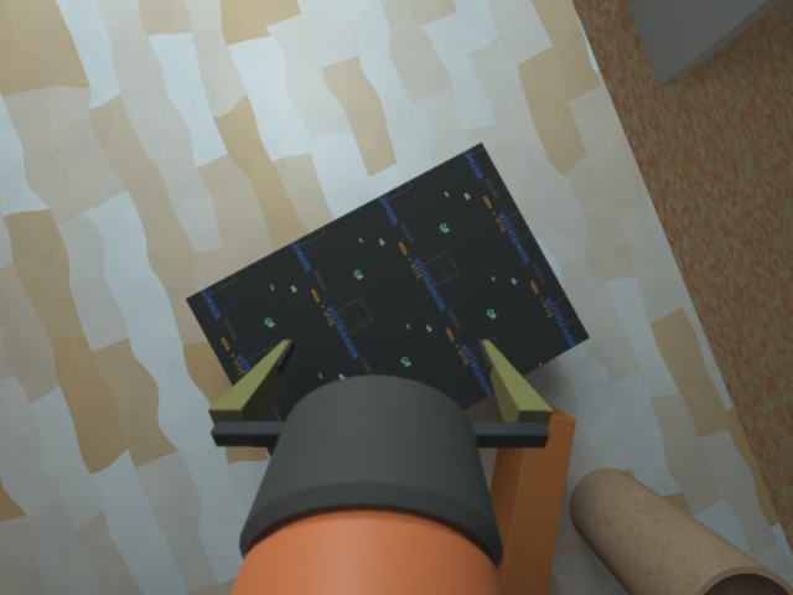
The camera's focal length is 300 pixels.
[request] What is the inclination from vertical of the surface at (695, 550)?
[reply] 0 degrees
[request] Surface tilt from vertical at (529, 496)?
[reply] 90 degrees
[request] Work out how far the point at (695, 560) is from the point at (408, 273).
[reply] 22.7 cm
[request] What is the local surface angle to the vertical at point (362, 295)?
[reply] 90 degrees
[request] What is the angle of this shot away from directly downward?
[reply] 3 degrees
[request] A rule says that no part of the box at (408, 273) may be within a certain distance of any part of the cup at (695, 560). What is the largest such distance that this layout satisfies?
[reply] 12.3 cm
